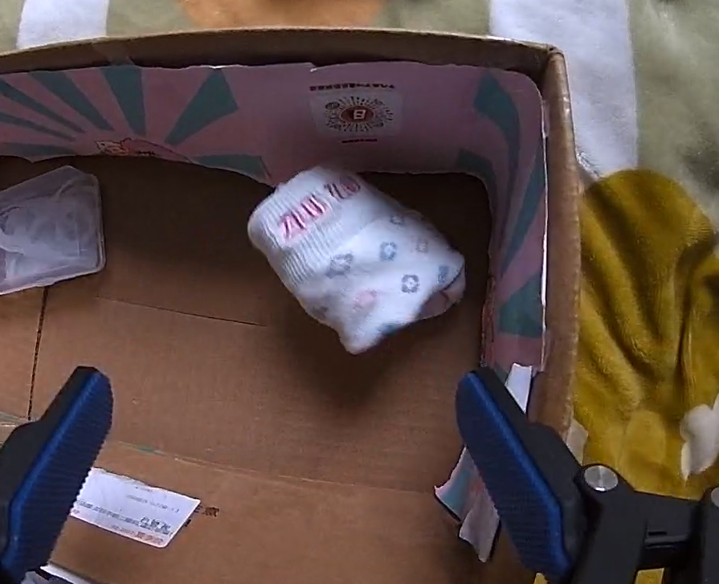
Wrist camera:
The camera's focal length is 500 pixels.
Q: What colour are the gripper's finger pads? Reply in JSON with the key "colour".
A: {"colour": "blue"}
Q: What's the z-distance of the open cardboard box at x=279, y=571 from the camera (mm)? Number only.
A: 131
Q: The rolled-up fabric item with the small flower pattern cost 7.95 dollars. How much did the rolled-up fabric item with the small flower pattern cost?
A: It cost 7.95 dollars.
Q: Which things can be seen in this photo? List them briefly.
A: cardboard box, rolled patterned sock, clear plastic container, white label, gripper fingers, blanket
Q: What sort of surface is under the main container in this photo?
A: a soft, multicoloured fabric or blanket
